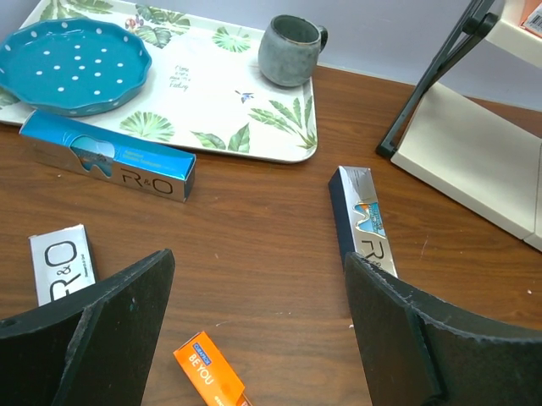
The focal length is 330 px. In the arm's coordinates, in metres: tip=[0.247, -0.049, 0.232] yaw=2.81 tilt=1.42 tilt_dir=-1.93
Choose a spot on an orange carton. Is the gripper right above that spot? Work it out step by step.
Orange carton: pixel (221, 388)
Going straight down, the gripper lands at: (222, 348)
Error right in the image ≈ -0.001 m
Error up in the image ≈ -0.038 m
Image right, in the arm's axes = (cos(yaw), sin(yaw)) = (cos(2.81), sin(2.81)) = (-0.946, 0.326)
Image up, in the arm's axes = (-sin(yaw), cos(yaw)) = (-0.326, -0.946)
Move = error right * image right + error up * image up = -0.001 * (-0.946, 0.326) + (-0.038) * (-0.326, -0.946) = (0.013, 0.036) m
Goal = tip + move = (0.247, -0.049) + (0.013, 0.036) = (0.260, -0.013) m
Length of the move = sqrt(0.013^2 + 0.036^2) = 0.038 m
Lined up (within 0.02 m)? 0.038 >= 0.02, so no
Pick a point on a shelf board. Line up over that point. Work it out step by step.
Shelf board: pixel (506, 35)
Going straight down, the gripper lands at: (222, 348)
Error right in the image ≈ 0.252 m
Error up in the image ≈ 0.272 m
Image right, in the arm's axes = (cos(yaw), sin(yaw)) = (cos(2.81), sin(2.81)) = (-0.946, 0.326)
Image up, in the arm's axes = (-sin(yaw), cos(yaw)) = (-0.326, -0.946)
Move = error right * image right + error up * image up = 0.252 * (-0.946, 0.326) + 0.272 * (-0.326, -0.946) = (-0.327, -0.175) m
Goal = tip + move = (0.247, -0.049) + (-0.327, -0.175) = (-0.080, -0.224) m
Length of the move = sqrt((-0.327)^2 + (-0.175)^2) = 0.371 m
Already lined up (within 0.02 m)? 0.371 >= 0.02, so no
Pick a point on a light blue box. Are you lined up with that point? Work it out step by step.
Light blue box: pixel (69, 144)
Going straight down, the gripper lands at: (222, 348)
Error right in the image ≈ -0.191 m
Error up in the image ≈ 0.195 m
Image right, in the arm's axes = (cos(yaw), sin(yaw)) = (cos(2.81), sin(2.81)) = (-0.946, 0.326)
Image up, in the arm's axes = (-sin(yaw), cos(yaw)) = (-0.326, -0.946)
Move = error right * image right + error up * image up = -0.191 * (-0.946, 0.326) + 0.195 * (-0.326, -0.946) = (0.117, -0.247) m
Goal = tip + move = (0.247, -0.049) + (0.117, -0.247) = (0.364, -0.296) m
Length of the move = sqrt(0.117^2 + (-0.247)^2) = 0.273 m
Lined up (within 0.02 m)? 0.273 >= 0.02, so no
